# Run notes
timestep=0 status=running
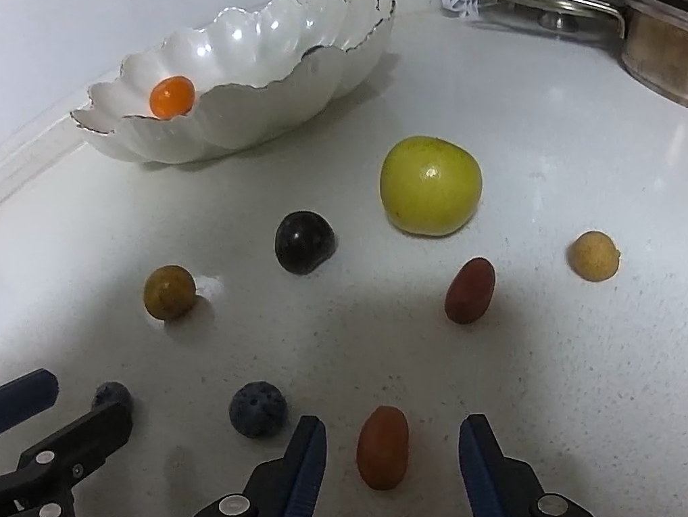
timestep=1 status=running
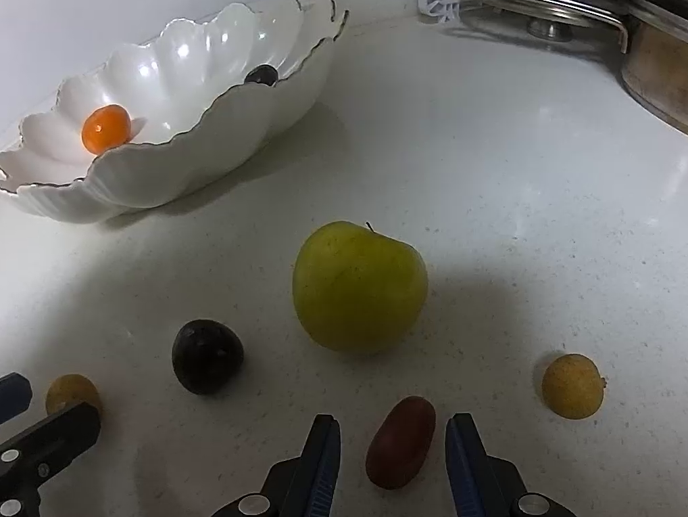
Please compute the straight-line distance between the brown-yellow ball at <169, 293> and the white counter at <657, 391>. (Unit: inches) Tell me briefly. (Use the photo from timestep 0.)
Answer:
Going straight from the brown-yellow ball at <169, 293> to the white counter at <657, 391> covers 8.8 inches.
